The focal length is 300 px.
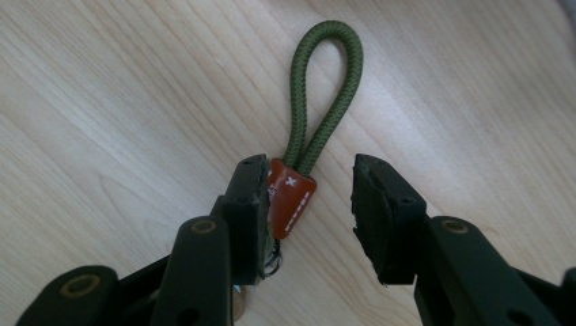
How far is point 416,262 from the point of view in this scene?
0.075 meters

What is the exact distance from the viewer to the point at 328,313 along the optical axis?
16.0cm

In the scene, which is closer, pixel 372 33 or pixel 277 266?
pixel 372 33

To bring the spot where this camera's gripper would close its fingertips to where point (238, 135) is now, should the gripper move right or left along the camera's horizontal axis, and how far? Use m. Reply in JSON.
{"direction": "left", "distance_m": 0.032}

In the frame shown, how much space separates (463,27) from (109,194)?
0.183 m

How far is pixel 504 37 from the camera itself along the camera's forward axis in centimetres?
13.0

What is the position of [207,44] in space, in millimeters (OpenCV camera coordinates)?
(-35, -52, 130)

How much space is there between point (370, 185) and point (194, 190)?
9.1cm

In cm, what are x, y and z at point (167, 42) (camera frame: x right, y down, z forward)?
(-5.3, -5.3, 13.0)

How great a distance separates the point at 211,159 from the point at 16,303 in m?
0.134

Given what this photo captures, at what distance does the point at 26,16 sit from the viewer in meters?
0.128

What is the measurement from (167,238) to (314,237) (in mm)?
75

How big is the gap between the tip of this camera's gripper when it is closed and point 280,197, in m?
0.016

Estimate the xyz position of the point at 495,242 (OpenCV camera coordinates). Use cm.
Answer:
(10.8, 4.1, 15.2)

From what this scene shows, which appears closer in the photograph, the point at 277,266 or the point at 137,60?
the point at 137,60

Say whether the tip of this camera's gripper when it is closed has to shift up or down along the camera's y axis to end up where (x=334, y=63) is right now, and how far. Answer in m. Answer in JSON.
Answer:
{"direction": "up", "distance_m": 0.051}

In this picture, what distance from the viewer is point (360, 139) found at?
0.140 metres

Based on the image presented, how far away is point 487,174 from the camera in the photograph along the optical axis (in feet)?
0.472

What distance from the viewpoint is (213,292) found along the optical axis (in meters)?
0.052

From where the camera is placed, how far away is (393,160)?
0.142m

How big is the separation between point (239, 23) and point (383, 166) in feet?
0.288

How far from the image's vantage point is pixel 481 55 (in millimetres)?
132

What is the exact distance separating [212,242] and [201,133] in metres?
0.084

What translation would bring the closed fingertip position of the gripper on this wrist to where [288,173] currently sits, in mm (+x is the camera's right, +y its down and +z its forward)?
(-8, -2, 15)
